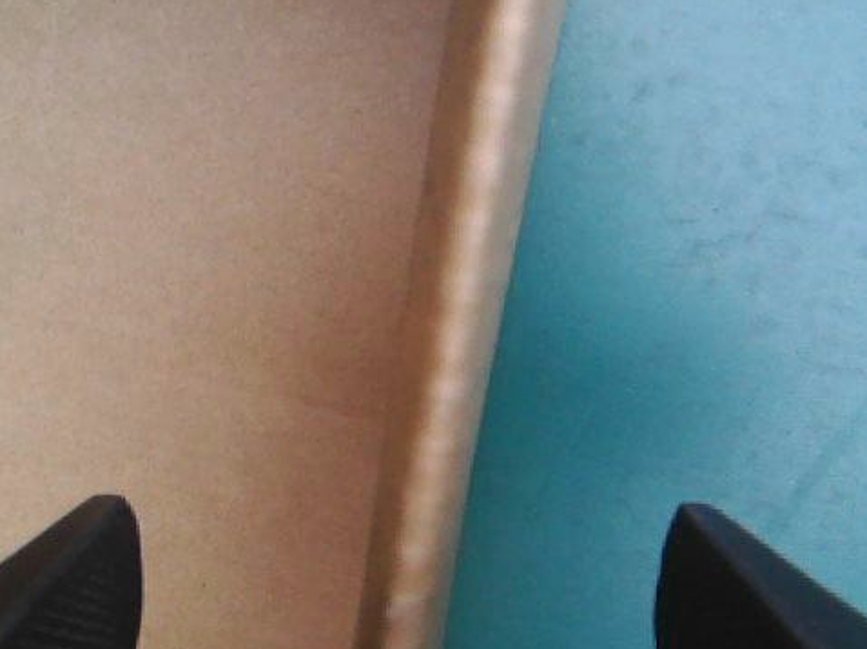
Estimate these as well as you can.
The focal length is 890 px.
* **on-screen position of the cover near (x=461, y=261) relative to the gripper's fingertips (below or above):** above
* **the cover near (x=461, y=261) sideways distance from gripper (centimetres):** 1.2 to the right
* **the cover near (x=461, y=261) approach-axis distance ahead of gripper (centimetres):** 6.4
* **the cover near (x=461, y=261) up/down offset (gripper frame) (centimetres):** 2.4 up
